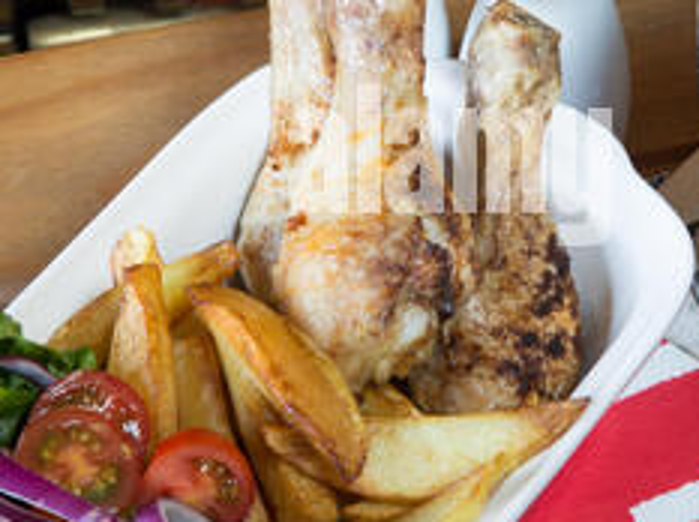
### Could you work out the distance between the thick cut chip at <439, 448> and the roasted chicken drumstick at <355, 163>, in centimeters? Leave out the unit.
8.2

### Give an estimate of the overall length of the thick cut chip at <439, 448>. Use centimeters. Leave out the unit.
7.7

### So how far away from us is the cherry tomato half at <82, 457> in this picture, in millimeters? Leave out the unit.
584

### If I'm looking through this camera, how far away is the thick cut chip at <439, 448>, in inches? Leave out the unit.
24.0

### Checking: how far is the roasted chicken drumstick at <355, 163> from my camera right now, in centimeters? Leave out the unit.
64.1

